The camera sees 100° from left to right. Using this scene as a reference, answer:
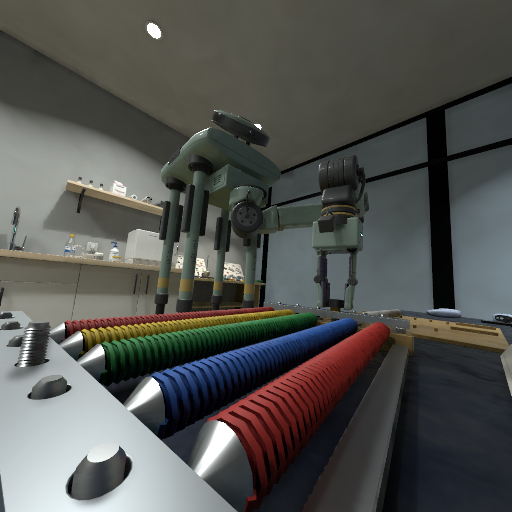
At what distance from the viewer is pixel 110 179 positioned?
87.53 inches

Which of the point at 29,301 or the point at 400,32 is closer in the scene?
the point at 29,301

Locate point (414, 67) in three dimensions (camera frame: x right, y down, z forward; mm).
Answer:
(1325, -1576, 1794)

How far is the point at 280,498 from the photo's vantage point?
0.090 metres

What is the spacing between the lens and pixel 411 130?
7.550ft

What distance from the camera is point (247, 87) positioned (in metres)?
2.086

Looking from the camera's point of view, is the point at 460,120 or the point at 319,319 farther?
the point at 460,120

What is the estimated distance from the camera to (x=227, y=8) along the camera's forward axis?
1496mm

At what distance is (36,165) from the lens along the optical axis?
1.844m

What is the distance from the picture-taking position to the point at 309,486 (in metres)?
0.096

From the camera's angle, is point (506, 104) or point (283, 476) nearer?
point (283, 476)

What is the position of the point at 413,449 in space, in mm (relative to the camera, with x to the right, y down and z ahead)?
(91, 112, 124)

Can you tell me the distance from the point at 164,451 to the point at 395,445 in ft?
0.480

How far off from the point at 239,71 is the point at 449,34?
1597 mm

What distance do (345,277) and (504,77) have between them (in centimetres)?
218.7

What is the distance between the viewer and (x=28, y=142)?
5.959 feet

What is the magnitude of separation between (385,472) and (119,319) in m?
0.230

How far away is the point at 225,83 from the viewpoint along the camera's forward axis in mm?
2060

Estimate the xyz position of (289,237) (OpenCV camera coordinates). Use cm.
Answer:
(50.8, -28.1, 325.6)

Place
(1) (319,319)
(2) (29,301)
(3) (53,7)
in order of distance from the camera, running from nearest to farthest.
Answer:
(1) (319,319) → (2) (29,301) → (3) (53,7)

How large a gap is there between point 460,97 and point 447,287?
1800 millimetres

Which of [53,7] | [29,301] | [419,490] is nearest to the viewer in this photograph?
[419,490]

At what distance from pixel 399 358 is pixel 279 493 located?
0.744 ft
